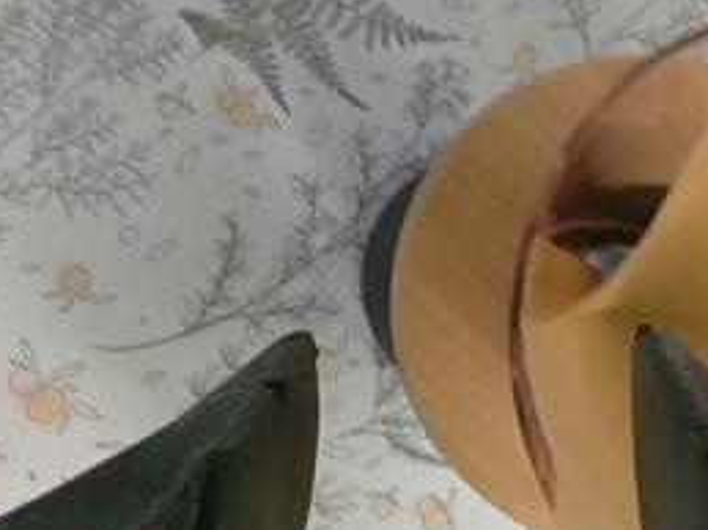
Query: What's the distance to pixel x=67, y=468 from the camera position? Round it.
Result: About 0.37 m.
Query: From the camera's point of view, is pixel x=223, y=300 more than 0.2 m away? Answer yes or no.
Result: Yes.
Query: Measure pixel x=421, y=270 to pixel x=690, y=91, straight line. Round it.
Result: About 0.08 m.
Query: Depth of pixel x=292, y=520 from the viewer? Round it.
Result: About 0.13 m.
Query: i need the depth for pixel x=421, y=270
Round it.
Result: About 0.25 m.
